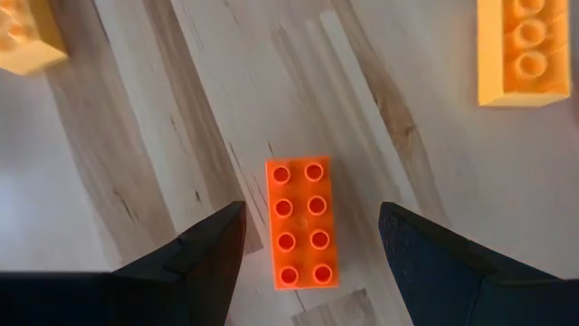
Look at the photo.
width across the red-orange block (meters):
0.028
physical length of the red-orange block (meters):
0.057
